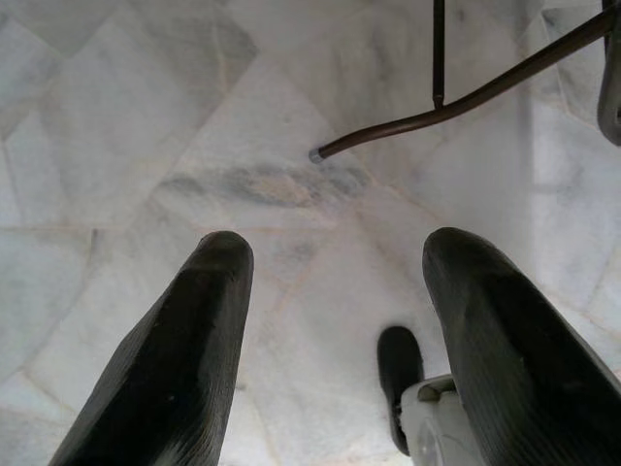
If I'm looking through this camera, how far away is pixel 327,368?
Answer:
65.0 cm
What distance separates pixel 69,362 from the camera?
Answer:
69.7 cm
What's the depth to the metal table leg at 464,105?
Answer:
53.6 cm
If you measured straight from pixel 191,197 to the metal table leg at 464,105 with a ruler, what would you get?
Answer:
48.5 cm
